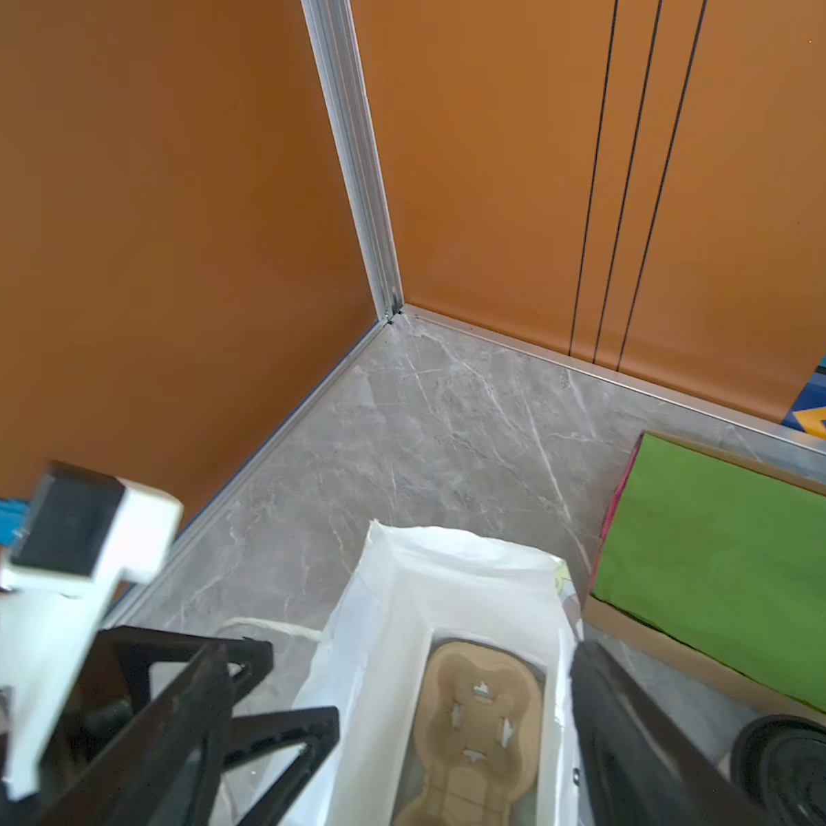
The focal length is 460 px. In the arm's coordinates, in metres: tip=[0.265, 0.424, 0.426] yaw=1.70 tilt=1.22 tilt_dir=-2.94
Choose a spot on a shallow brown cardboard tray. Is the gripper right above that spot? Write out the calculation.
Shallow brown cardboard tray: at (601, 615)
Going straight down, the gripper lands at: (492, 819)
Offset right in the picture ≈ 0.121 m
Offset up in the picture ≈ 0.139 m
Picture right, in the arm's axes = (cos(yaw), sin(yaw)) = (cos(1.70), sin(1.70)) = (-0.129, 0.992)
Picture up, in the arm's axes = (-sin(yaw), cos(yaw)) = (-0.992, -0.129)
Move = offset right · picture right + offset up · picture up = 0.121 · (-0.129, 0.992) + 0.139 · (-0.992, -0.129) = (-0.153, 0.102) m
New position = tip + move = (0.265, 0.424) + (-0.153, 0.102) = (0.112, 0.526) m
Distance to move = √((-0.153)² + 0.102²) = 0.184 m
Lined up (within 0.02 m)? 0.184 ≥ 0.02, so no
